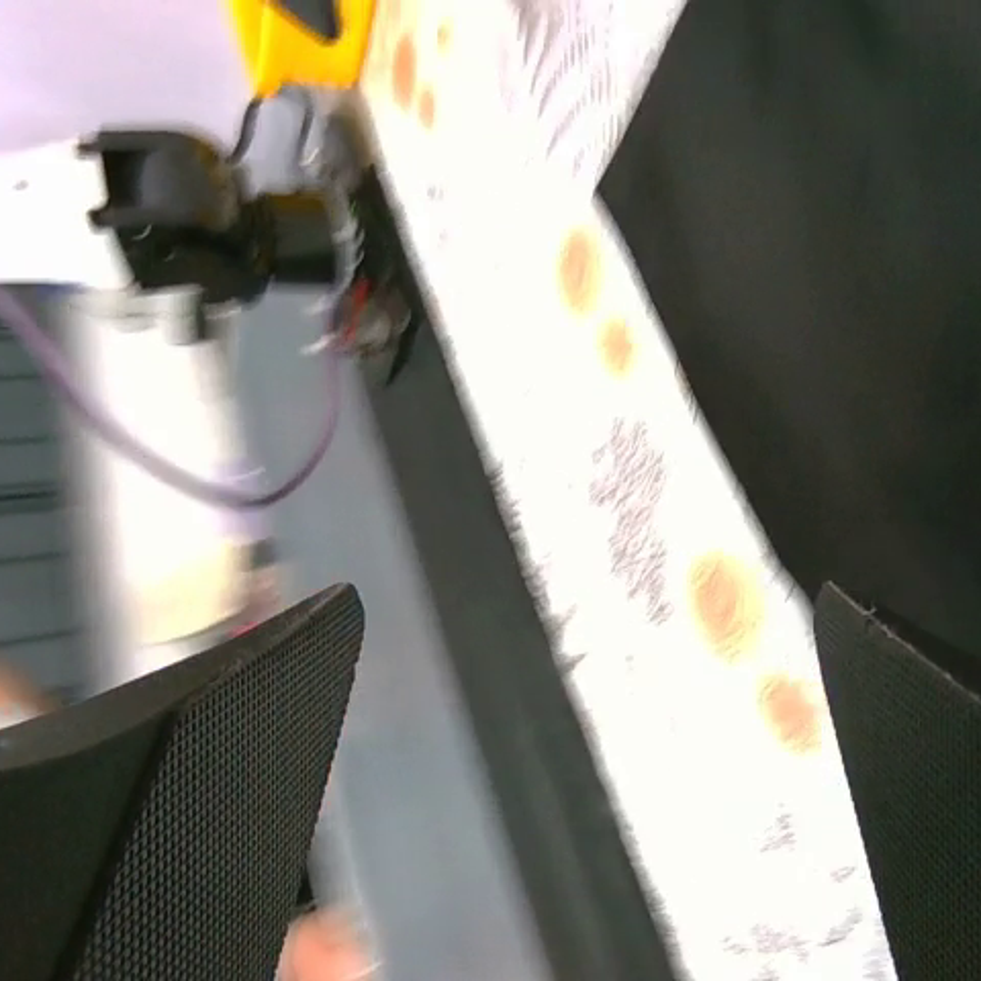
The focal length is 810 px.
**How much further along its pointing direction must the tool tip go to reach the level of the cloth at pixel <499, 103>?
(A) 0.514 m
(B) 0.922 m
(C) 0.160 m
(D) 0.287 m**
(D) 0.287 m

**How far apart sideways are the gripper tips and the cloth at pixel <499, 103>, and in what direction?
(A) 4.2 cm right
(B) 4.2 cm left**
(B) 4.2 cm left

